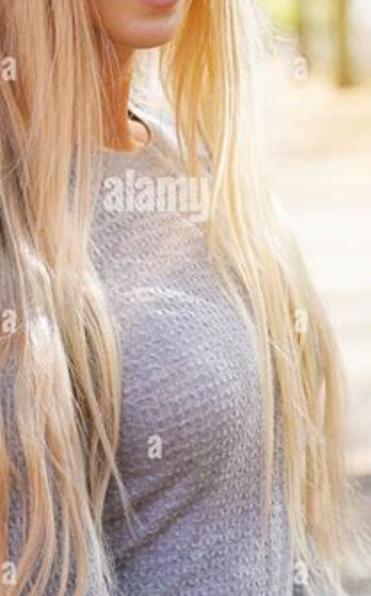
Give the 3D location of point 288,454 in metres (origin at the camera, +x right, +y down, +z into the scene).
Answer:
(0.13, 0.19, 2.35)

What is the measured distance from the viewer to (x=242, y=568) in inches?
88.3

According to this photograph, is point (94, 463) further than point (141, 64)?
No

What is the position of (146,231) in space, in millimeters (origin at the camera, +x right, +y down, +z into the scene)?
(-47, -80, 2317)

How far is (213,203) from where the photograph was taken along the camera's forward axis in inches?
95.5

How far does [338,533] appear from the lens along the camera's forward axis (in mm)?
2547

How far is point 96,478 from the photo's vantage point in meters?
2.12

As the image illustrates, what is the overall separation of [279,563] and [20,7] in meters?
0.73

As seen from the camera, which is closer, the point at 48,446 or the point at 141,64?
the point at 48,446

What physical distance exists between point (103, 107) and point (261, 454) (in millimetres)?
472

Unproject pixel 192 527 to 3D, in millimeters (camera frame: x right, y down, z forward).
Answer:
(8, 262, 2202)

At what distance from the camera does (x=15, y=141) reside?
2.16 metres

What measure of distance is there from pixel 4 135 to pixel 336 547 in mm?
748

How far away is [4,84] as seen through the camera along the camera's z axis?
84.8 inches

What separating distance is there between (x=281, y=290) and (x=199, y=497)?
1.08 ft

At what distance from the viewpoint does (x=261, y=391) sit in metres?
2.29

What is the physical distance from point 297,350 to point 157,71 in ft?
1.36

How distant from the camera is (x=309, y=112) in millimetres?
38106

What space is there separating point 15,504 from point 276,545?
41cm

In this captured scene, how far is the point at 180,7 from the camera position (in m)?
2.26

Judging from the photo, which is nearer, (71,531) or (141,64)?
(71,531)
